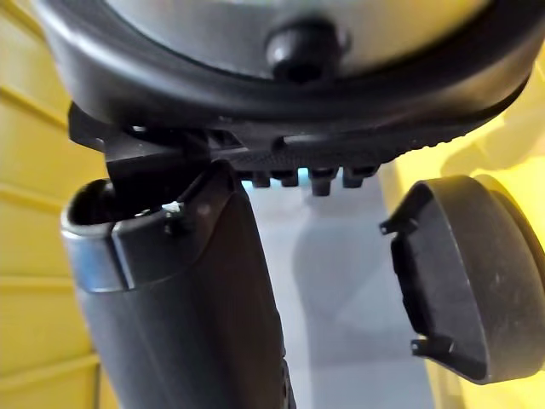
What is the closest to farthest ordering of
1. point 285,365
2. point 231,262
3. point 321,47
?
point 321,47 → point 231,262 → point 285,365

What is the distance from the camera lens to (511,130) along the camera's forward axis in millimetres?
136

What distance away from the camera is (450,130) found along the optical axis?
0.218 ft

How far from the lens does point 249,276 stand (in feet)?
0.241

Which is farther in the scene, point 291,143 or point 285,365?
point 285,365

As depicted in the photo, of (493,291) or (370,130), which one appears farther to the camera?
(493,291)

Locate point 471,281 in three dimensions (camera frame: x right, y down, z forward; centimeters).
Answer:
(8.8, 3.3, 11.7)

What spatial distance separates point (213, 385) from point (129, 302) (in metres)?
0.030

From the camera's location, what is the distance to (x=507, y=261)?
0.387 feet

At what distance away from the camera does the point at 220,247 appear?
0.204ft

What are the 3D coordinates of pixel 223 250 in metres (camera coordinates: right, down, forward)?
(-0.013, 0.011, 0.063)

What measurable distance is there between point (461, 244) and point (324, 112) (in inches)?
4.21

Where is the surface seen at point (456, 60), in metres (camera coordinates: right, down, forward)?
(0.035, -0.029, 0.051)

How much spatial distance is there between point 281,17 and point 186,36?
1.8 centimetres

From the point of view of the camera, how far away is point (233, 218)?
0.069 meters

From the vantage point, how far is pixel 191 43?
0.156ft

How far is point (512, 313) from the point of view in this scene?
0.114m

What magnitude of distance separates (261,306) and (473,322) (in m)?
0.156

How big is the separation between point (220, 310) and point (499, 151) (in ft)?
0.565

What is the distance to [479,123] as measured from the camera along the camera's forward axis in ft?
0.222

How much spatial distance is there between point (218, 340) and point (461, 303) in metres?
0.178

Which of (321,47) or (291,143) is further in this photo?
(291,143)

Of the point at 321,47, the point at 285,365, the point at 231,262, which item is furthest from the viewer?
the point at 285,365
